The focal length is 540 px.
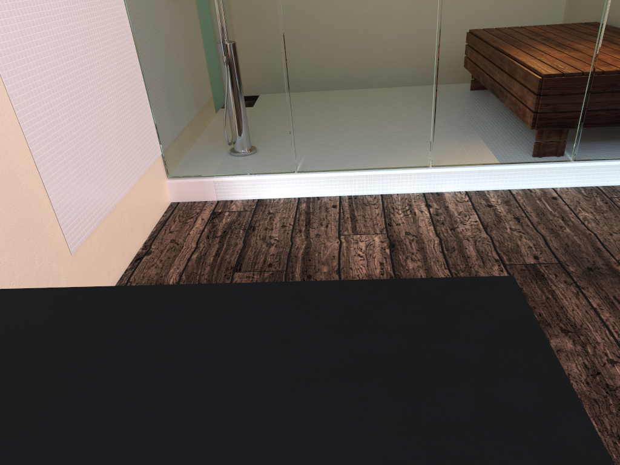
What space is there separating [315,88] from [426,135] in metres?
0.58

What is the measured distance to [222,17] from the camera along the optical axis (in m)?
2.37

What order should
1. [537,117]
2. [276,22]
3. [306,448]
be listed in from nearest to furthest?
[306,448]
[276,22]
[537,117]

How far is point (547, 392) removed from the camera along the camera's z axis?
43cm

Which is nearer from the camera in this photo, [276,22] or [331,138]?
[276,22]

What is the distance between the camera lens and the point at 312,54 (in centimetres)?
243

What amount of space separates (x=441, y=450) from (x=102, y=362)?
311mm

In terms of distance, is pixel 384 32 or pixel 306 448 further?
pixel 384 32

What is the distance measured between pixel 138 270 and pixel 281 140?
951 mm

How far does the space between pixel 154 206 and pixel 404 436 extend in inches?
93.2

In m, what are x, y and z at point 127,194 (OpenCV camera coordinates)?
(-0.78, -0.25, 2.29)

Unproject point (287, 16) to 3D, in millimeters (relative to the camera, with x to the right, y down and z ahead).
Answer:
(-97, -1043, 2358)

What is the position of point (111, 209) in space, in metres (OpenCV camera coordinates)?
(-0.78, -0.18, 2.12)

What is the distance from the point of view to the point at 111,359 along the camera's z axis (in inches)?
19.7

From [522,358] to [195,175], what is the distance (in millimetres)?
2491

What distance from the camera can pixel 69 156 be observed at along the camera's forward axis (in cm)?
182

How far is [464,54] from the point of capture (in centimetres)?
240

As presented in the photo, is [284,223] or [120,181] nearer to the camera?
[120,181]

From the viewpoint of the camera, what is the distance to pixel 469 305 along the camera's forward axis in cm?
54

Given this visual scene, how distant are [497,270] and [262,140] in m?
1.29

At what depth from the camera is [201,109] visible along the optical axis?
259 centimetres

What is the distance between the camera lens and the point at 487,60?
94.9 inches

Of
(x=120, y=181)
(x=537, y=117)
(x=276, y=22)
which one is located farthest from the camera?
(x=537, y=117)
